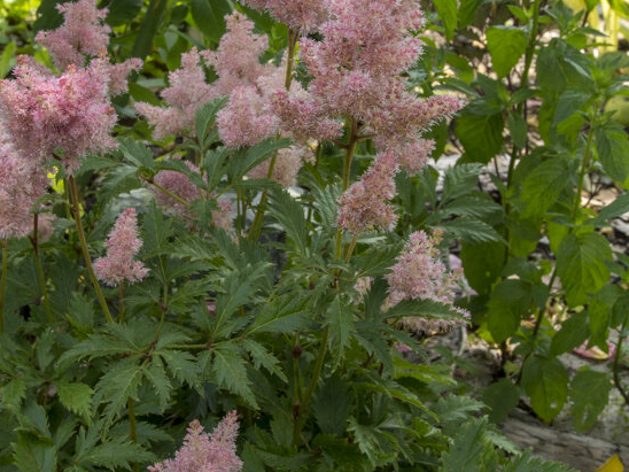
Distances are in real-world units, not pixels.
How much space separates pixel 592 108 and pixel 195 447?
45.9 inches

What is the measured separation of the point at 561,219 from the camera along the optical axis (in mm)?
1970

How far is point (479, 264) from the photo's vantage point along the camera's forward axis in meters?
2.06

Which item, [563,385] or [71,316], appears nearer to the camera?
[71,316]

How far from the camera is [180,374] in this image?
1115 millimetres

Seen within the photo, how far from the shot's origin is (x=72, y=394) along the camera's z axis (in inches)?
47.2

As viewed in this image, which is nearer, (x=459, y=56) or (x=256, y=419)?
(x=256, y=419)

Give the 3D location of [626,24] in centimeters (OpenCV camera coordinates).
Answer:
(156, -105, 450)

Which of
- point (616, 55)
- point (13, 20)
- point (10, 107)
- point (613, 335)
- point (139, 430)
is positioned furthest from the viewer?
point (13, 20)

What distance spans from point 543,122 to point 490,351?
0.71m

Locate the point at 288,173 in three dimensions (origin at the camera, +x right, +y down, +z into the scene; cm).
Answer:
(-4, -10, 141)

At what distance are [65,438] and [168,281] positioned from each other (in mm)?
265

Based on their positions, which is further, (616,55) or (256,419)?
(616,55)

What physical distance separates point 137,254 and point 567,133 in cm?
103

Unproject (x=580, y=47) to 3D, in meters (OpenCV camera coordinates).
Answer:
(0.57, -0.41, 1.95)

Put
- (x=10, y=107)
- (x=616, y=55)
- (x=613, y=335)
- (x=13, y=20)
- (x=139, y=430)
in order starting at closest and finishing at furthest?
(x=10, y=107) < (x=139, y=430) < (x=616, y=55) < (x=613, y=335) < (x=13, y=20)

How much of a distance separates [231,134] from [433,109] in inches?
12.9

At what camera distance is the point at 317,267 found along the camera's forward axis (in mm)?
1199

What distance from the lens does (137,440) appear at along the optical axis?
1.32 metres

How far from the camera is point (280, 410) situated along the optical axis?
1.39 meters

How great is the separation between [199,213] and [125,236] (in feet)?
0.57

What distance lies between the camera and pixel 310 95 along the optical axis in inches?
46.8

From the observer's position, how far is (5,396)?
3.88ft
